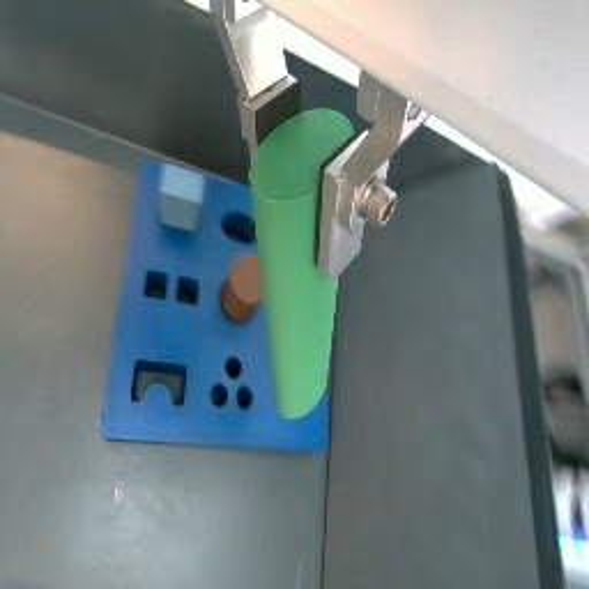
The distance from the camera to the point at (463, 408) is 15.0 inches.
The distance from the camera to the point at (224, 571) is 14.8 inches.
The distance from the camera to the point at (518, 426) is 13.8 inches.
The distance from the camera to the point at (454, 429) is 14.9 inches.
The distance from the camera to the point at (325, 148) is 5.0 inches.
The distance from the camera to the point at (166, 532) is 14.5 inches.
